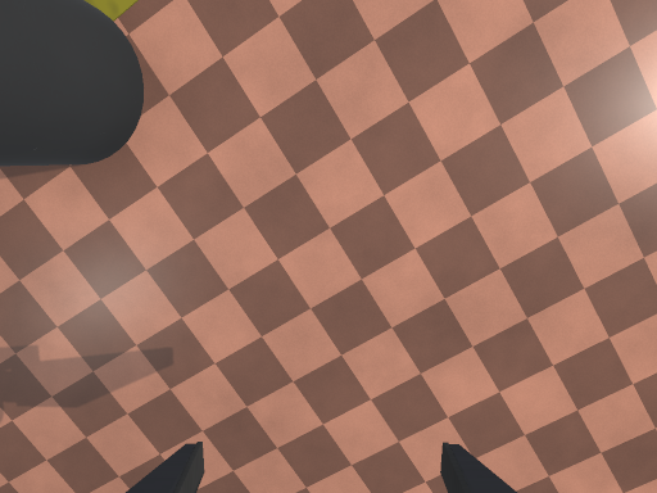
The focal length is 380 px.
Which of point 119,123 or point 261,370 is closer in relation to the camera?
point 119,123

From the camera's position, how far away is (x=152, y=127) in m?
0.200

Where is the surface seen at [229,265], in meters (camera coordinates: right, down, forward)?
(-0.056, 0.010, 0.215)

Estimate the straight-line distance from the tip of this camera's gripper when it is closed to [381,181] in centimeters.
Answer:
13.5

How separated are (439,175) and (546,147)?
55 millimetres

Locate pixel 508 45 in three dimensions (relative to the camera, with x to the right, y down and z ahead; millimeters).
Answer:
(87, -97, 185)

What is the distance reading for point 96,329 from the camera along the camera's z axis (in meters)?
0.227

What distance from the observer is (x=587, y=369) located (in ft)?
0.724

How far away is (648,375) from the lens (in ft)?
0.722

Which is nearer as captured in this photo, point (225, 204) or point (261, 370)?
point (225, 204)

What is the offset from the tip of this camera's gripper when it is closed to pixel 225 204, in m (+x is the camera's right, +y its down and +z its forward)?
(-0.054, -0.082, 0.099)

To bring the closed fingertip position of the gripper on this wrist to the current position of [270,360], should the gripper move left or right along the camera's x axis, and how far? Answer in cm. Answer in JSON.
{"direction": "left", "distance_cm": 3.3}

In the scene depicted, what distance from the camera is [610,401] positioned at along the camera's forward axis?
0.225 metres

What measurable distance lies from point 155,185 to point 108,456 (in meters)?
0.178

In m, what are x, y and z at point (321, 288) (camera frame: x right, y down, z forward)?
(-0.004, 0.023, 0.216)

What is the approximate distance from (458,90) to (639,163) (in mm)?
100

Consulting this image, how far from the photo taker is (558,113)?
19.1 centimetres

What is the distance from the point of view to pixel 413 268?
21.1 centimetres

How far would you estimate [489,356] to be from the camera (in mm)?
221

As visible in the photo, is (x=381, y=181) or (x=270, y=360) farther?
(x=270, y=360)

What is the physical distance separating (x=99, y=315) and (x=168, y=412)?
0.239ft

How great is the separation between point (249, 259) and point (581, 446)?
22.8 centimetres

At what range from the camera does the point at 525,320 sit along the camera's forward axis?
0.216m

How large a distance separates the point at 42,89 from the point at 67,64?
0.050 feet
